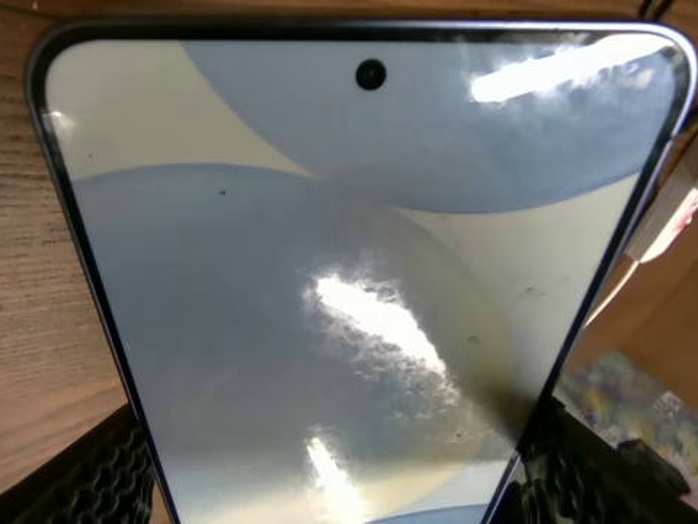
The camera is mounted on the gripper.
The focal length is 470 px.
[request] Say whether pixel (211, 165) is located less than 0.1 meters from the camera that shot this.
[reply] Yes.
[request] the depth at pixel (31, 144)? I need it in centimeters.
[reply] 14.0 centimeters.
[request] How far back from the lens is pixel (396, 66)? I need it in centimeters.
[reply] 5.8 centimeters.
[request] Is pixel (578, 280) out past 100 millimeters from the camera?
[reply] No.
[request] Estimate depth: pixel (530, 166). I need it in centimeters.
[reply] 6.6 centimeters.
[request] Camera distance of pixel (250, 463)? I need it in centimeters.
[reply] 9.5 centimeters.
